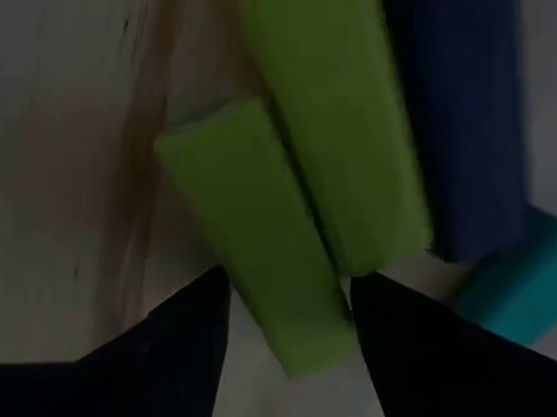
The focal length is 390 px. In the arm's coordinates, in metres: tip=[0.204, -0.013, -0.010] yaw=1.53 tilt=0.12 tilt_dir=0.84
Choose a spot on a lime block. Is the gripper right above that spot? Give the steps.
Lime block: at (264, 227)
Going straight down, the gripper lands at: (293, 283)
Gap right in the picture ≈ -0.010 m
Gap up in the picture ≈ 0.024 m
Picture right, in the arm's axes = (cos(yaw), sin(yaw)) = (cos(1.53), sin(1.53)) = (0.041, 0.999)
Picture up, in the arm's axes = (-sin(yaw), cos(yaw)) = (-0.999, 0.041)
Move = gap right × picture right + gap up × picture up = -0.010 × (0.041, 0.999) + 0.024 × (-0.999, 0.041) = (-0.024, -0.009) m
Target = tip + move = (0.204, -0.013) + (-0.024, -0.009) = (0.180, -0.022) m
Distance to move = √((-0.024)² + (-0.009)²) = 0.026 m
Lined up (within 0.02 m)? 0.026 ≥ 0.02, so no
